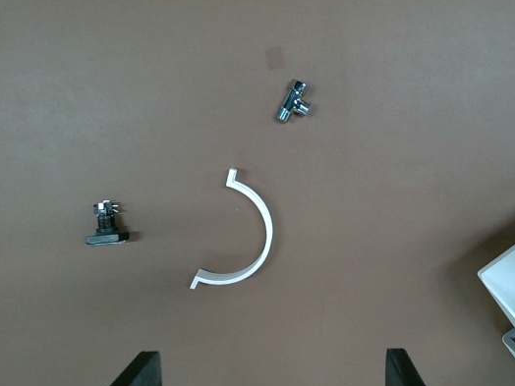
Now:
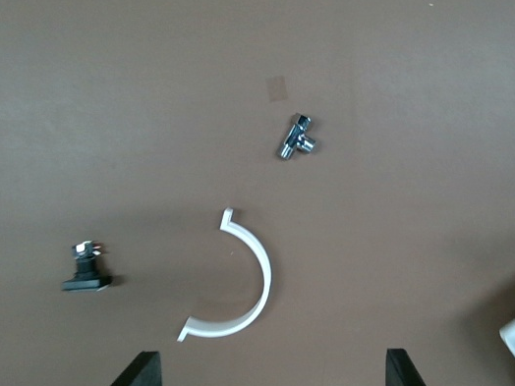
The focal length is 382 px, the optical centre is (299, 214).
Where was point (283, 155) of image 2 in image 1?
[281, 118]
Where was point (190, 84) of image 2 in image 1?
[196, 55]
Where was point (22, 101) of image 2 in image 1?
[45, 73]
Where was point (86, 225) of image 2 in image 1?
[106, 185]
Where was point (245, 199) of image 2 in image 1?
[248, 160]
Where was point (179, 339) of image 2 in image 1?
[191, 287]
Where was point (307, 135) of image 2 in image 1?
[302, 99]
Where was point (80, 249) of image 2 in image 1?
[100, 207]
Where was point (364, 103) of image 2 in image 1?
[353, 69]
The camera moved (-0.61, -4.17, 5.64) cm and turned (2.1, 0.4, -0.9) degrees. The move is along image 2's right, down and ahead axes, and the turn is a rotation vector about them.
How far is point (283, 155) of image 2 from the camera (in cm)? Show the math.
Match in image 1: (281, 118)
Lens distortion: small
Corrected for the turn = (281, 118) rotated by (-2.1, -0.4, 0.9) degrees = (280, 132)
Disparity in y = 132 - 155 = -23 px
Pixels from centre = 132 - 214 = -82 px
Depth = (focal length * move down - pixels from centre * move ahead) / disparity = (382 * (-4.17) - (-82) * 5.64) / (-23) = (-1592.94 - (-462.48)) / (-23) = -1130.46 / (-23) = 49.2 cm
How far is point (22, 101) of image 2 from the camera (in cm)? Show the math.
Match in image 1: (45, 73)
Lens distortion: small
Corrected for the turn = (45, 73) rotated by (-2.1, -0.4, 0.9) degrees = (47, 84)
Disparity in x = 47 - 22 = 25 px
Pixels from centre = 47 - 299 = -252 px
Depth = (focal length * move right - pixels from centre * move ahead) / disparity = (382 * (-0.61) - (-252) * 5.64) / 25 = (-233.02 - (-1421.28)) / 25 = 1188.26 / 25 = 47.5 cm
